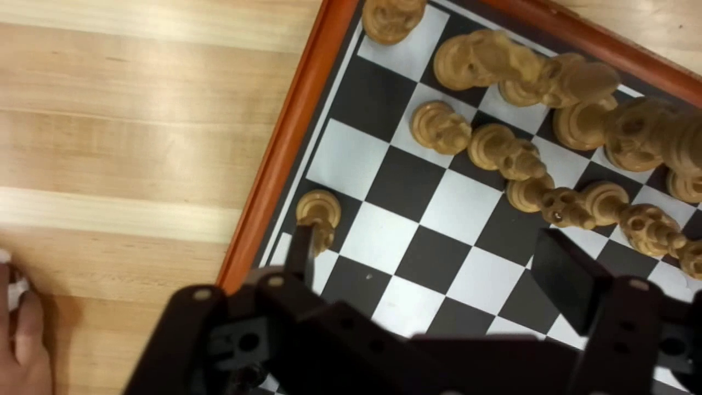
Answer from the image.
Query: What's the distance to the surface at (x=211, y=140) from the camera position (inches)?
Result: 10.5
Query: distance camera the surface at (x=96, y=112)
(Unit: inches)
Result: 10.4
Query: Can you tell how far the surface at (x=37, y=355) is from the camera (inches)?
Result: 11.4
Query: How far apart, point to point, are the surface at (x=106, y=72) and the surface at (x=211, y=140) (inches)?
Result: 3.0
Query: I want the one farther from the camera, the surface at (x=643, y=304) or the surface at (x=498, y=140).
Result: surface at (x=498, y=140)
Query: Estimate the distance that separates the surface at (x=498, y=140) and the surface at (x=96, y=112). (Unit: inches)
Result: 10.0
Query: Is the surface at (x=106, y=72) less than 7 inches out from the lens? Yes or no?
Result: no
